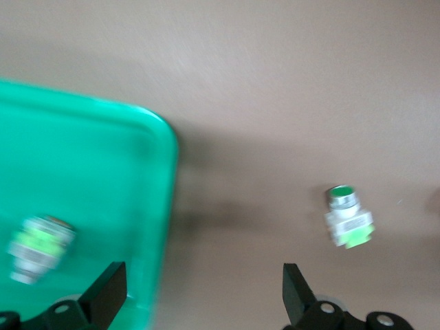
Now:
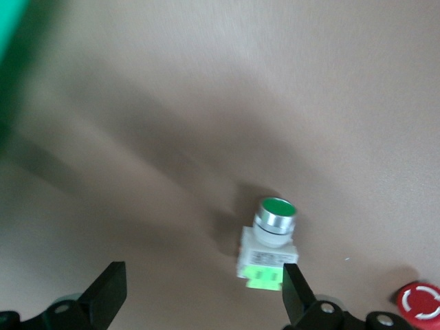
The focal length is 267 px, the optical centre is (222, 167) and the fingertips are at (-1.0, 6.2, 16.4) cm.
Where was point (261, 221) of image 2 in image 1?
[334, 205]
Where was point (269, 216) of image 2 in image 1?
[338, 199]
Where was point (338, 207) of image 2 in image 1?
[377, 173]
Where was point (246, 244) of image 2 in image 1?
[333, 223]
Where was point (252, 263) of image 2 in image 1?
[344, 231]
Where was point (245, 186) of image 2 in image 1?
[313, 189]
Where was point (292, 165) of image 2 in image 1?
[335, 163]
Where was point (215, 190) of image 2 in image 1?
[297, 201]
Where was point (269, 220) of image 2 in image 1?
[340, 202]
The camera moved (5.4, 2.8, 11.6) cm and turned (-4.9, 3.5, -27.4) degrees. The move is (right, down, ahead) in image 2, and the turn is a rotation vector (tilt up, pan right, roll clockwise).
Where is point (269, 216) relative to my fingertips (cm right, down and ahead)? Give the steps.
In image 1: (338, 199)
Lens distortion: small
With the camera's turn undone = (338, 199) rotated by (4.9, -3.5, 27.4) degrees = (297, 221)
Shift in x = 297 − 269 = 28 px
Pixels from centre = 297 − 222 = 75 px
Depth = (focal length × move right − pixels from centre × move ahead) / shift = (267 × 5.4 − 75 × 11.6) / 28 = (1441.8 − 870) / 28 = 571.8 / 28 = 20.4 cm
Right of the camera = (x − centre x) × depth / focal length = (269 − 222) × 20.4 / 267 = 3.6 cm
Down from the camera = (y − centre y) × depth / focal length = (216 − 167) × 20.4 / 267 = 3.7 cm
Offset = (right, down, depth) − fingertips = (3.6, 3.7, 20.4) − (-1.0, 6.2, 16.4) = (4.6, -2.5, 4.0) cm
If I closed now, would that point be between the fingertips? no
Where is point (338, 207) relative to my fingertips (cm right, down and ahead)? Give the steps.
In image 1: (377, 173)
Lens distortion: small
With the camera's turn undone = (377, 173) rotated by (4.9, -3.5, 27.4) degrees = (341, 215)
Shift in y = 215 − 207 = 8 px, too small to triangulate
Depth by eye ≈ 21.4 cm
Right of the camera = (x − centre x) × depth / focal length = (338 − 222) × 21.4 / 267 = 9.3 cm
Down from the camera = (y − centre y) × depth / focal length = (207 − 167) × 21.4 / 267 = 3.2 cm
Offset = (right, down, depth) − fingertips = (9.3, 3.2, 21.4) − (-1.0, 6.2, 16.4) = (10.3, -3.0, 5.0) cm
If I closed now, would that point be between the fingertips? no
